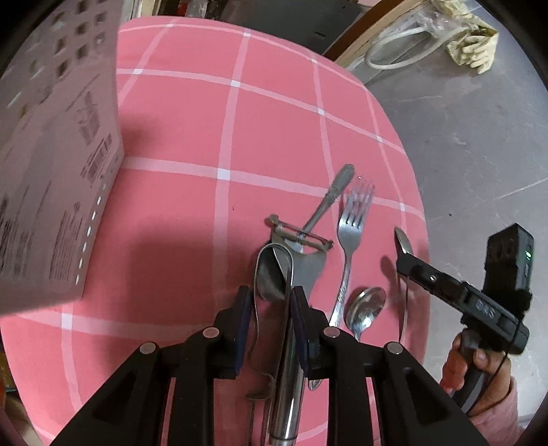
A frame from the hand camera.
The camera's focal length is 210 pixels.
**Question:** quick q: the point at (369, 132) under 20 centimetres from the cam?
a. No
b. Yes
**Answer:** a.

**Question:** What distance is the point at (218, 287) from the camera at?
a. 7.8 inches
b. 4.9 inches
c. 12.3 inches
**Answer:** b.

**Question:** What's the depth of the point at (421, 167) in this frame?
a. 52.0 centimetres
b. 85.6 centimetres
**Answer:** a.

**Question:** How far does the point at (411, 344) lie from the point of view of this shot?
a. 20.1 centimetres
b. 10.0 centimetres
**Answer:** a.

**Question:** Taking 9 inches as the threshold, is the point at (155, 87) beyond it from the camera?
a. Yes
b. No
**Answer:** b.

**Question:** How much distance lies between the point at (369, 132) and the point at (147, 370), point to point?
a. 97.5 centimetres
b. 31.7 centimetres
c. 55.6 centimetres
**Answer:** b.

